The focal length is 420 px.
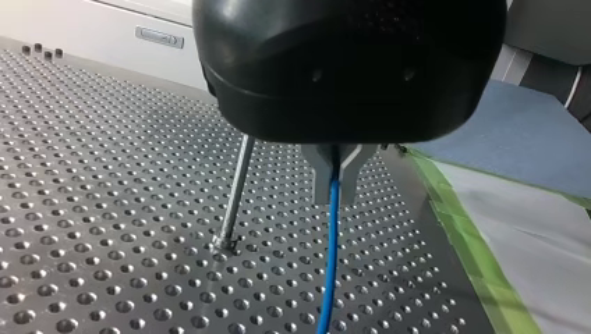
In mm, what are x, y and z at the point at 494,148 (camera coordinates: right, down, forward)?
(371, -61, 815)

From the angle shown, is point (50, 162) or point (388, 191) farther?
point (388, 191)

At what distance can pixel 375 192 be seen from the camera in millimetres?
465

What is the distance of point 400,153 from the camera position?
62.8 centimetres

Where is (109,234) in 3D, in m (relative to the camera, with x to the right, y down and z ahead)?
(-0.123, 0.035, 0.275)

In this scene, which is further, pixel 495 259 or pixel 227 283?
pixel 495 259

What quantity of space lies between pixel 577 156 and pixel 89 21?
114.9 cm

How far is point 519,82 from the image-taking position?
1.31 m

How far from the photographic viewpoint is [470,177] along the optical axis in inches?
24.59

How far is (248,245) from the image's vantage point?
30.7 centimetres

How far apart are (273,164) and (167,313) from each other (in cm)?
24.8

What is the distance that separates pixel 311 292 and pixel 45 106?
1.133 feet

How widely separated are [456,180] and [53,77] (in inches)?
21.15

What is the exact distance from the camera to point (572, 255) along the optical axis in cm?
49.0

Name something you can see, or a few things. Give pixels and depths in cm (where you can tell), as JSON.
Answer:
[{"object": "thin metal post", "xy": [236, 194], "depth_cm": 28.3}, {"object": "blue cable", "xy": [329, 265]}]

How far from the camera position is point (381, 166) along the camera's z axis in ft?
1.81

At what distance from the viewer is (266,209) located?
14.22 inches

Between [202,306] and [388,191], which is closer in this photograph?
[202,306]
